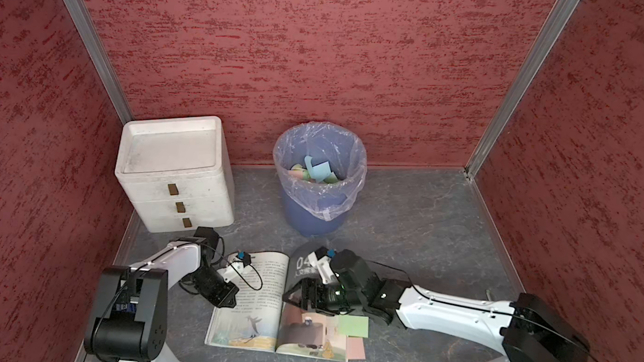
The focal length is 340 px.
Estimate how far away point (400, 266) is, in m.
0.99
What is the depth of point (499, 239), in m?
1.11
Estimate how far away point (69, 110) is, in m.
0.83
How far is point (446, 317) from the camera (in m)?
0.53
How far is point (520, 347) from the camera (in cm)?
42.7
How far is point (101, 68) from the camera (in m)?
0.95
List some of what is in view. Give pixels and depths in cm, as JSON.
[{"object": "clear plastic bin liner", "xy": [337, 148], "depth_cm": 99.2}, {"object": "white three-drawer cabinet", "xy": [177, 172], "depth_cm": 87.6}]
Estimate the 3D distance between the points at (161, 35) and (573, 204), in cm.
113.0
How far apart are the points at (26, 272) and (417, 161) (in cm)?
119.6
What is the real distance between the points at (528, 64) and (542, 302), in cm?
76.2
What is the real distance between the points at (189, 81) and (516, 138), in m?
1.01
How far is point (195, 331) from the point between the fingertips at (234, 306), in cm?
11.2
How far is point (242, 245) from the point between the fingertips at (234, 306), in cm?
19.5
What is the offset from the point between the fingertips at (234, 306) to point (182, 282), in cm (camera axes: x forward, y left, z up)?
-14.8, 8.8, 10.0
